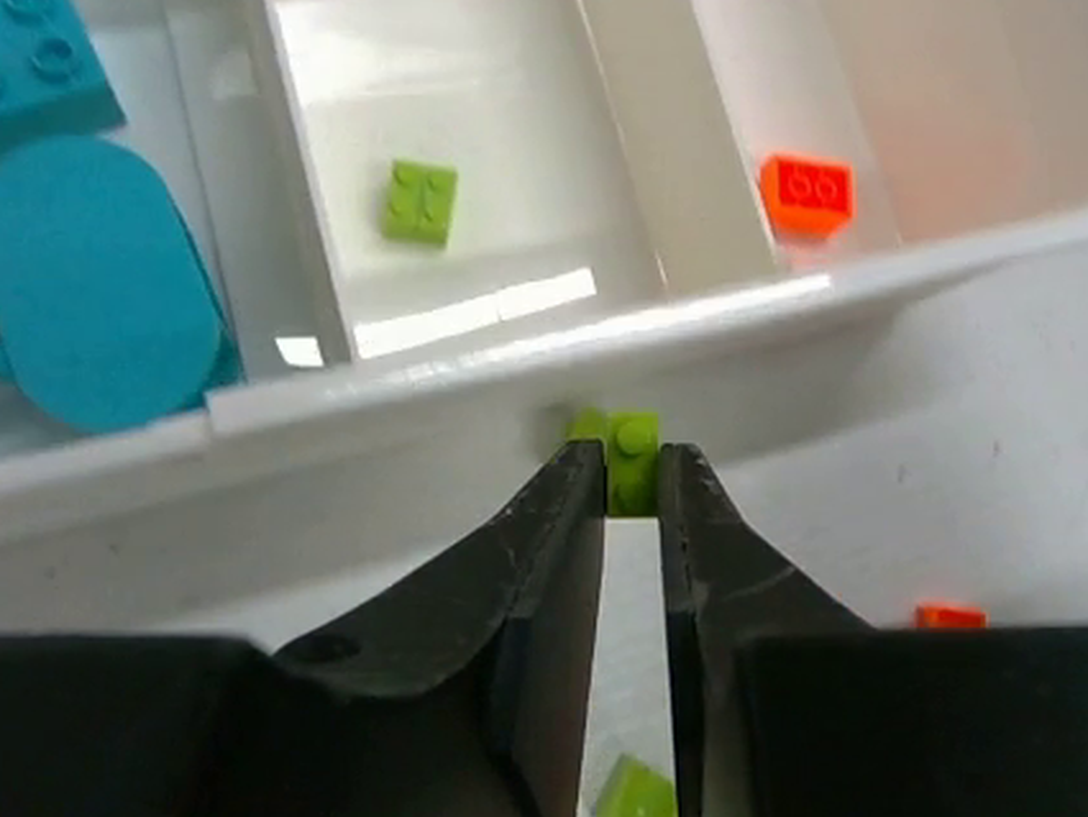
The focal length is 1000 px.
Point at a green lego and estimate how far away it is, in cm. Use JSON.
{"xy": [418, 206], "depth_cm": 24.0}
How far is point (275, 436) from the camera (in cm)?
17.1
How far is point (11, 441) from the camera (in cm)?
21.5
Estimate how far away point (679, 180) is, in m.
0.242
